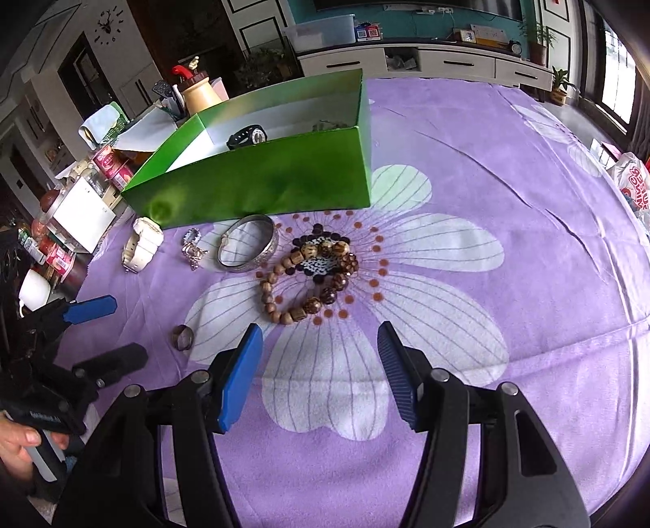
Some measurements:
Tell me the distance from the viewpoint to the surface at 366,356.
13.6cm.

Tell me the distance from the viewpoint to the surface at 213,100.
35.9cm.

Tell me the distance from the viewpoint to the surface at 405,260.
16.6cm.

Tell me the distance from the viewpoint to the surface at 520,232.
15.2cm.

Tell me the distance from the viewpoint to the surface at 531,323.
11.4cm.

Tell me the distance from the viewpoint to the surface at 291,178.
18.4cm.

